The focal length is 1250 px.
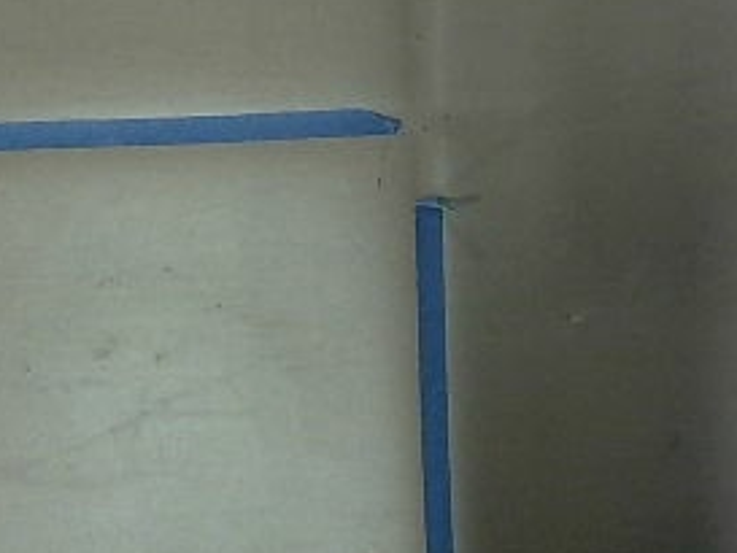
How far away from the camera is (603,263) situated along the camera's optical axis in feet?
1.469

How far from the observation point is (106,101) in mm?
452

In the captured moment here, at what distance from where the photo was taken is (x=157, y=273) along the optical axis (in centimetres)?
45.8

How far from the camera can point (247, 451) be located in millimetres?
464

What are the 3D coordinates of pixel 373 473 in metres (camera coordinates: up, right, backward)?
(-0.072, 0.002, -0.462)

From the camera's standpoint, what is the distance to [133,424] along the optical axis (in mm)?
465

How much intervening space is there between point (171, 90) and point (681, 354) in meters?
0.207

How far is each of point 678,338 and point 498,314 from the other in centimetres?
6.6

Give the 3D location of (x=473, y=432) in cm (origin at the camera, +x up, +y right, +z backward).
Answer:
(-5.7, 3.9, -45.8)

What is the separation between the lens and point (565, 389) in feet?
1.489

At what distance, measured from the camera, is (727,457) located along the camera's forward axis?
1.487 feet

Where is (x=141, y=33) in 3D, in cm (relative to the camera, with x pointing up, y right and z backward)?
(8.8, -8.2, -44.8)

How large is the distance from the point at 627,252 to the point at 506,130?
6.2 centimetres

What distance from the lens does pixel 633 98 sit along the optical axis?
0.440 m

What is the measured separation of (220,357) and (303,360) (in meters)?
0.031

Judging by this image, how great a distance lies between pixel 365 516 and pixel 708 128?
0.188 metres

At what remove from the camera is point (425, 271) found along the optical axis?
1.483ft

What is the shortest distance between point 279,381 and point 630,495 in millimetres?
135
